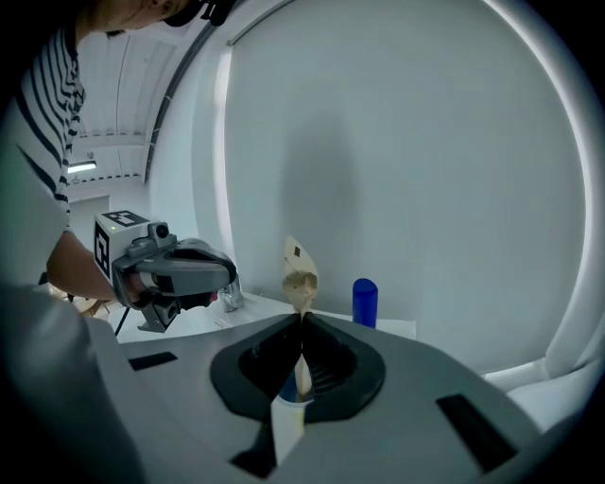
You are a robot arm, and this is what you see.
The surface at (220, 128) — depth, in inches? 21.6 inches.
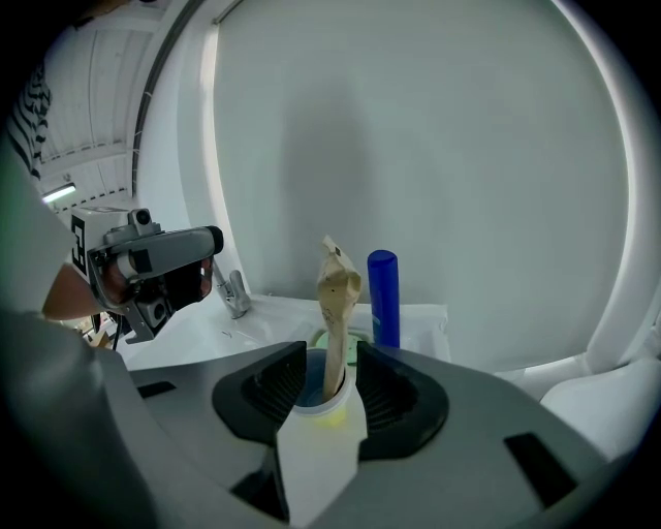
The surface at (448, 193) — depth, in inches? 10.5 inches.
